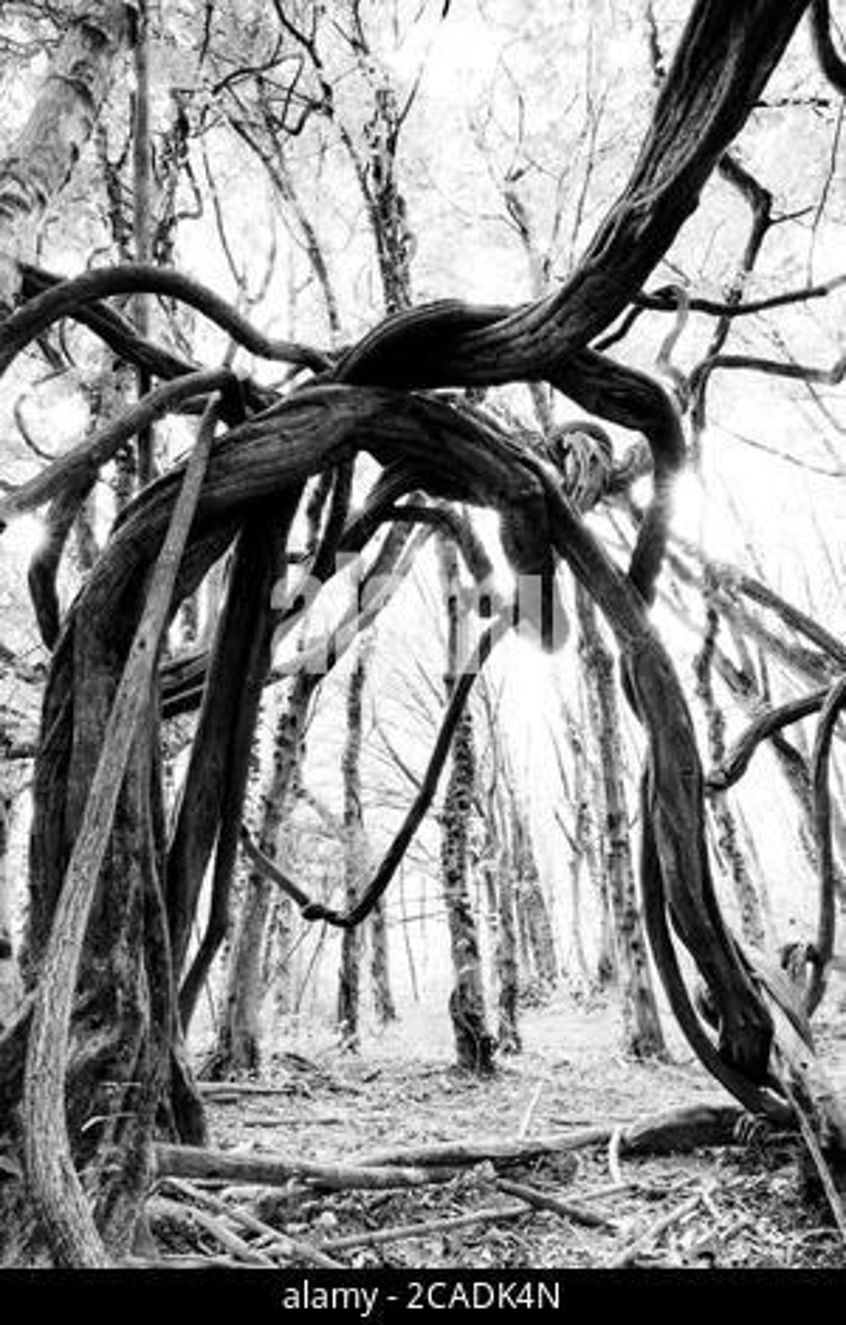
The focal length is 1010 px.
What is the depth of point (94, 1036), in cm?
423.3
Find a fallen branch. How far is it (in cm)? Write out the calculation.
Pixel: (286, 1171)
Endpoints: (156, 1160), (449, 1179)
Size in pixels = sqrt((449 - 156)^2 + (1179 - 1160)^2) = 294 px
Physical size: about 143.8 cm
Distance from the camera = focal length * physical size / size in pixels = 1010 * 143.8 / 294 = 494.0 cm
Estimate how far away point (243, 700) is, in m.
5.240
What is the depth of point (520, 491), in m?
5.061
